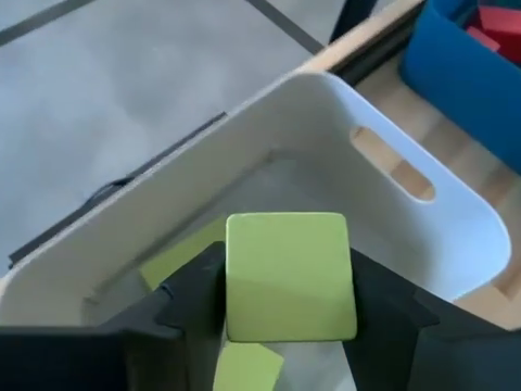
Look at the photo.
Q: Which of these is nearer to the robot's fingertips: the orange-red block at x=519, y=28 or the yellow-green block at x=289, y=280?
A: Nearer: the yellow-green block
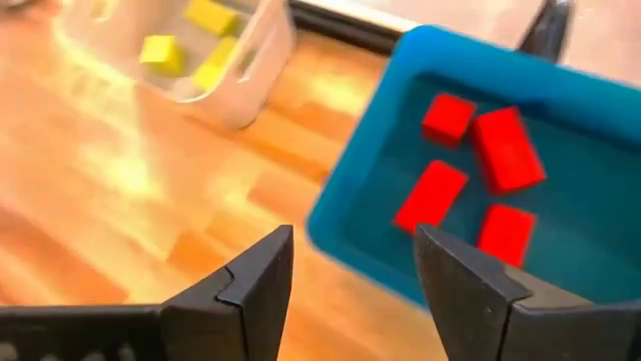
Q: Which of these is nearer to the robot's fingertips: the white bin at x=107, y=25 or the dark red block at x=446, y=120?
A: Nearer: the dark red block
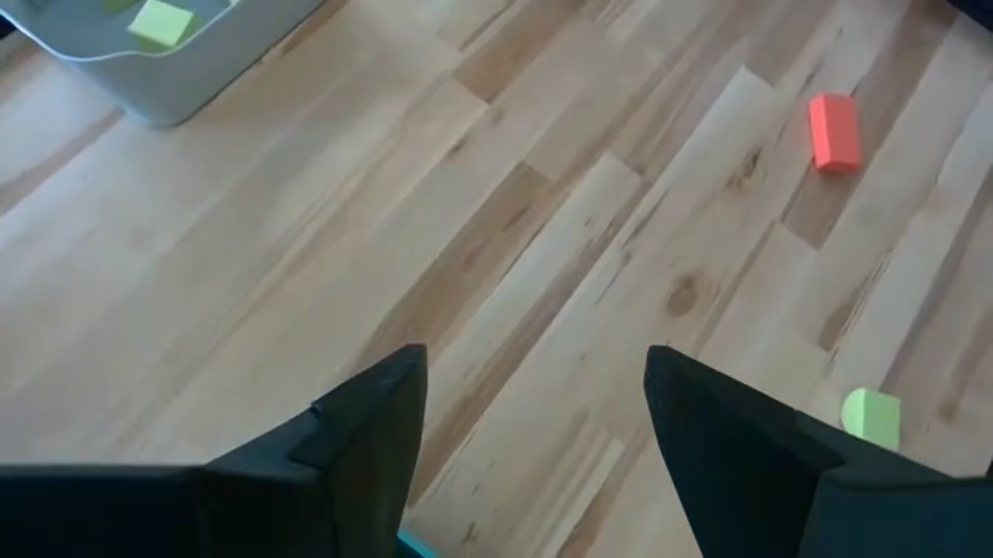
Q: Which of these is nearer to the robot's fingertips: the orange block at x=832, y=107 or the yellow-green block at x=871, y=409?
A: Nearer: the yellow-green block
